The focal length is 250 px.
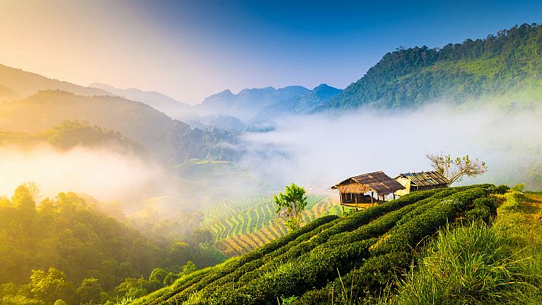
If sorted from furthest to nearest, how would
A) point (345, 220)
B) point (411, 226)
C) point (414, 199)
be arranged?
point (414, 199) → point (345, 220) → point (411, 226)

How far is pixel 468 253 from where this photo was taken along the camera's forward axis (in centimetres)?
472

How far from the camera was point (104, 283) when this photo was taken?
46562 millimetres

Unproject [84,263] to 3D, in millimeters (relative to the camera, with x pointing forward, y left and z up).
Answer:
(50312, 37125, -22093)

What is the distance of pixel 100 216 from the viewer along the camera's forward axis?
6669cm

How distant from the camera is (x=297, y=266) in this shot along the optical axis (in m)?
9.96

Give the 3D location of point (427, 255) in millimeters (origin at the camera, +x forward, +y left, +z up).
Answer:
(6422, -3983, -2607)

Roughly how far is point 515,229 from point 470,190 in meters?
15.7

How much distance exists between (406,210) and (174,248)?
6891cm

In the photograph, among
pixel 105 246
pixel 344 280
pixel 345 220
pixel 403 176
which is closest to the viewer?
pixel 344 280

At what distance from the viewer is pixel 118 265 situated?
53688 mm

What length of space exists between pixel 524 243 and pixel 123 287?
4734 centimetres

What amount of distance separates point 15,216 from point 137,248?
2556 cm

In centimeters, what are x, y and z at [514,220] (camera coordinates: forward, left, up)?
(949, -915, -256)

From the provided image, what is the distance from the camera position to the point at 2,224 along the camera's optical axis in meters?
44.0

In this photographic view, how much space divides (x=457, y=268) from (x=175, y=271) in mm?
66394

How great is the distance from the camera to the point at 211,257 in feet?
252

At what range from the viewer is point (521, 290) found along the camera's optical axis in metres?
4.32

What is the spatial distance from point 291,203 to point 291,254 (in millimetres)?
22926

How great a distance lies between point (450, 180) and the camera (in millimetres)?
37281

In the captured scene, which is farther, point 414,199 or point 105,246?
point 105,246

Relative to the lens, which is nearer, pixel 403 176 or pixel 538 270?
pixel 538 270

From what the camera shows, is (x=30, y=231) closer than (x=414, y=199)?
No
